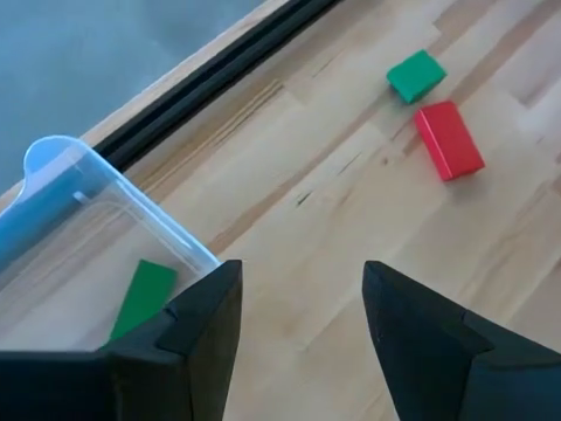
**Trimming one side off the image so that the red cube near (442, 129) is cut out, which side goes, the left or right?**
right

**If the frame stays fixed, which way must the picture move to put the red cube near (442, 129) in the centre, left or right?**
left

